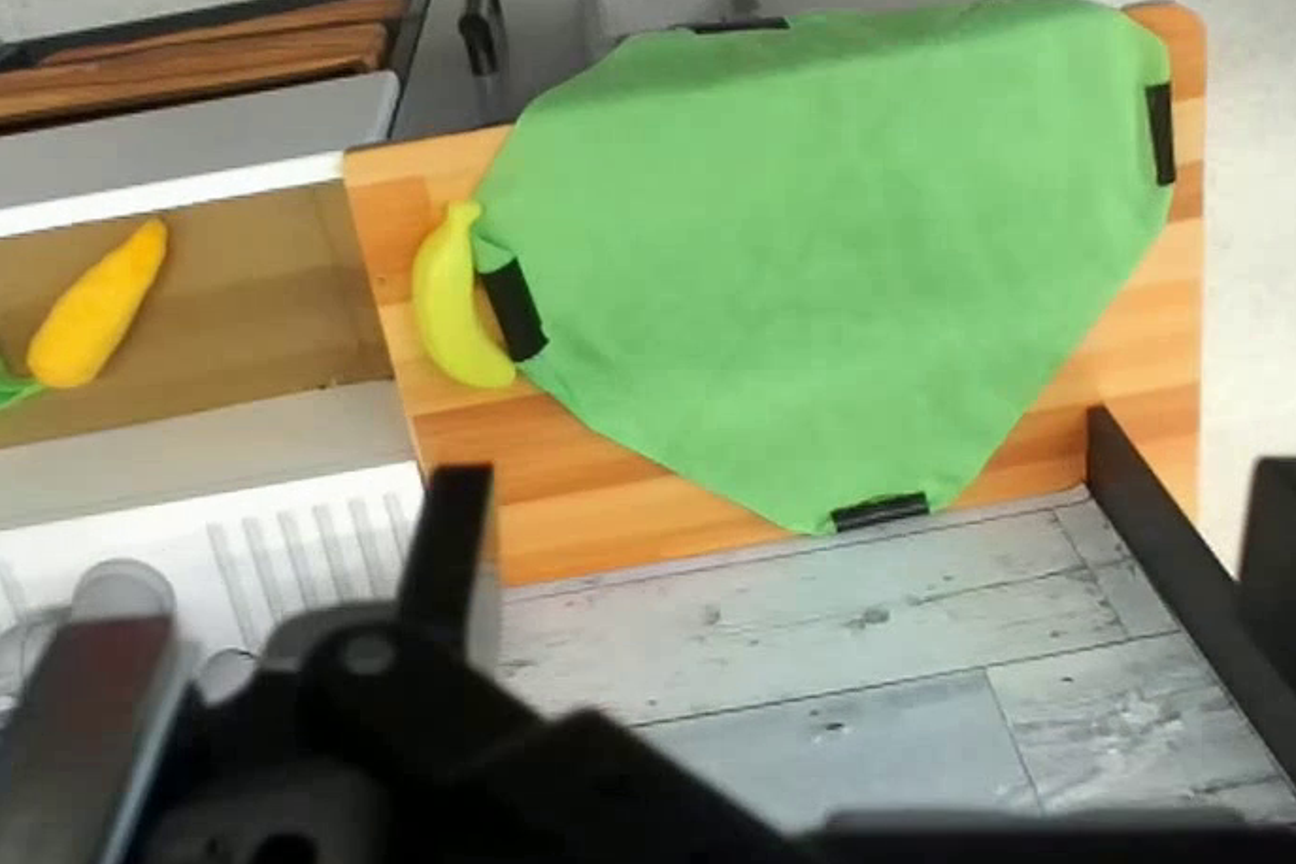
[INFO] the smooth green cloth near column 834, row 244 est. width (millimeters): 363
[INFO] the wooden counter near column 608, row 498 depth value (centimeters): 71.7
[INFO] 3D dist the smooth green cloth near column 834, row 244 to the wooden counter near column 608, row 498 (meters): 0.176
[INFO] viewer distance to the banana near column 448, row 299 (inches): 25.4
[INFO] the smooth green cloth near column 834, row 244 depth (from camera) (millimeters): 671
